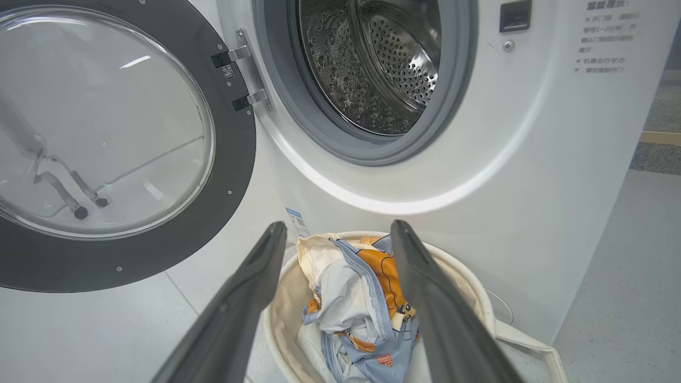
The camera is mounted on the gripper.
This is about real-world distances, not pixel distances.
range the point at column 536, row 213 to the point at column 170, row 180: 20.2 inches
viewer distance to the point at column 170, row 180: 16.8 inches
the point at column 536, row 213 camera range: 10.5 inches
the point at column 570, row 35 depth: 7.0 inches
